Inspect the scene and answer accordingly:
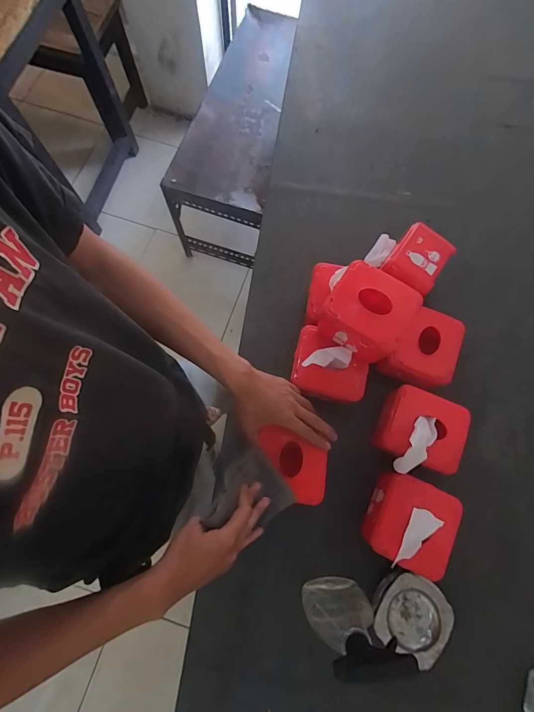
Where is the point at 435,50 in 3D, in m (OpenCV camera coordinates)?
(0.422, -0.765, 0.854)

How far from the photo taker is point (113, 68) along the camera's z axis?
1.664m

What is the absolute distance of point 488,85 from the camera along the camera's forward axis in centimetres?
85.3

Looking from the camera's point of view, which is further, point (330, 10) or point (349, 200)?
point (330, 10)

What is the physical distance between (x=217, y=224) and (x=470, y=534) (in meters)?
1.189

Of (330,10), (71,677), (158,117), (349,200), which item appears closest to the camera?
(349,200)

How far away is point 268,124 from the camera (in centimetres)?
125.0

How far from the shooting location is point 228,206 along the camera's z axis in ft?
3.809

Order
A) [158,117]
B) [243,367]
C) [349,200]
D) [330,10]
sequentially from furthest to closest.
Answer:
[158,117]
[330,10]
[349,200]
[243,367]

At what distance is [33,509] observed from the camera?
255mm

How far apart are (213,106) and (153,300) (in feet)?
3.932

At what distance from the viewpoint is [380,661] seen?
377 millimetres

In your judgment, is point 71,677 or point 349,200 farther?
point 71,677

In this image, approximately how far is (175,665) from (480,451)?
1.163 m

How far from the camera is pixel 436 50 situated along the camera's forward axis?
853 mm

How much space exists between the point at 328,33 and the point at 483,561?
128.5 centimetres

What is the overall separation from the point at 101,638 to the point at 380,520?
0.397 meters

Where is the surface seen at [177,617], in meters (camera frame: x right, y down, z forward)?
(-0.311, 0.911, 1.187)

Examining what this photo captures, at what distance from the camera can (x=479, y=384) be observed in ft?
2.149

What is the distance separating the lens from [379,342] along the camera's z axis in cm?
50.1

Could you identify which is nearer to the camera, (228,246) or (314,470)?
(314,470)

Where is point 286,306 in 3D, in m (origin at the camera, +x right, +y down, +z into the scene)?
(0.040, -0.105, 0.715)

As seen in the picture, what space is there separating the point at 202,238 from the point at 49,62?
0.921 meters
